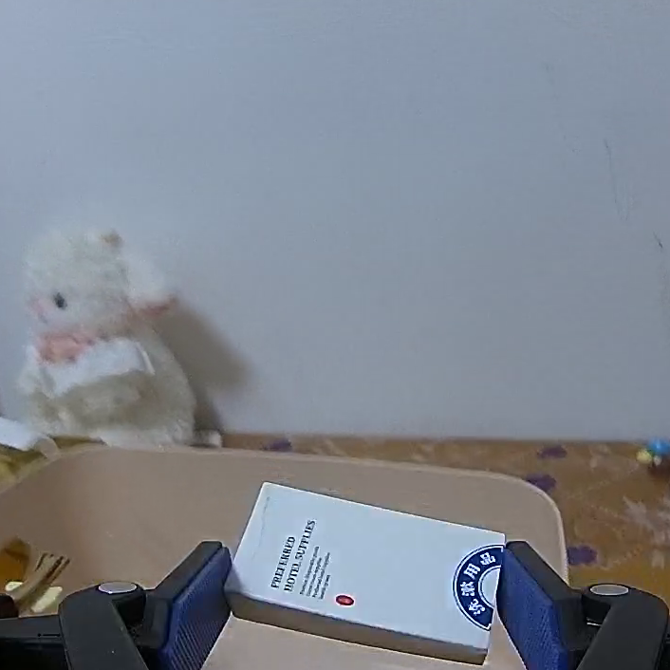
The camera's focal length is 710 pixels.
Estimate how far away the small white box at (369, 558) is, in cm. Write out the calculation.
Real span ≈ 2.9 cm
Edges: (352, 641), (381, 507)
Span in pixels = √((381 - 352)² + (641 - 507)²) = 137 px
Distance = focal length × real span / span in pixels = 710 × 2.9 / 137 = 15.0 cm
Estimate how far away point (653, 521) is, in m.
0.50
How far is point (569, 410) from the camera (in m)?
0.63
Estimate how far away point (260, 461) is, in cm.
38.1
